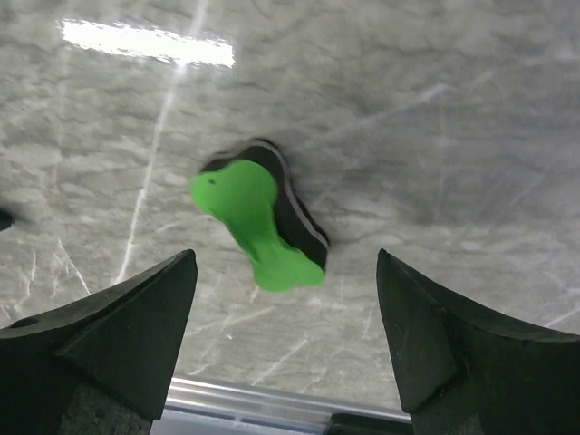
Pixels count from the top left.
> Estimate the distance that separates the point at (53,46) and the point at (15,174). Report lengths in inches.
3in
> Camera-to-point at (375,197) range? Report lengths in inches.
6in
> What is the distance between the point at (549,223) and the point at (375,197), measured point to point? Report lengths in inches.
3in
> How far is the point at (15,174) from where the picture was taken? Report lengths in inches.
7in
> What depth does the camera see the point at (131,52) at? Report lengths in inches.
5in
